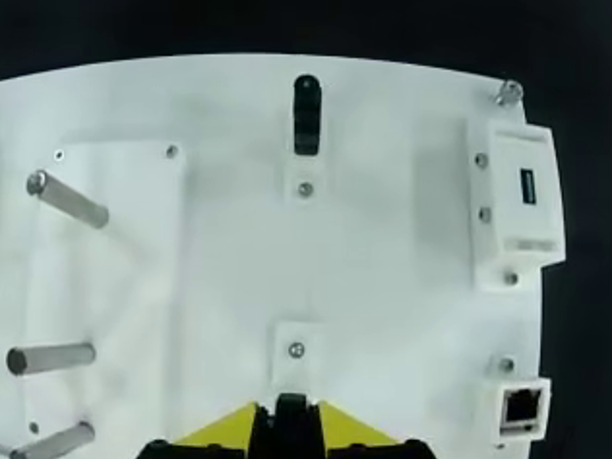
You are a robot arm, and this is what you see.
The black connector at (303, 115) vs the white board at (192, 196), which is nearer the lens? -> the black connector
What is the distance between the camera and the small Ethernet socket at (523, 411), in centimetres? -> around 11.3cm
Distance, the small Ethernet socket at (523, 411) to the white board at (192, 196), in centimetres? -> around 13.9cm
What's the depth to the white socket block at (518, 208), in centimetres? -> around 12.4cm
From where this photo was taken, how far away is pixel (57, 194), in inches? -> around 4.2in
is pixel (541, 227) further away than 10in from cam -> no
